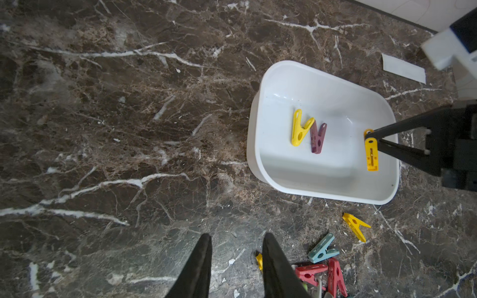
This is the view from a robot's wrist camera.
Question: To tow the yellow clothespin at (351, 220) further from the centre of the photo, which side of it should the rope be tied to, right or left?
Answer: Right.

Question: Would you be wrong to say the yellow clothespin at (351, 220) is in neither the centre nor the left of the picture?
Answer: No.

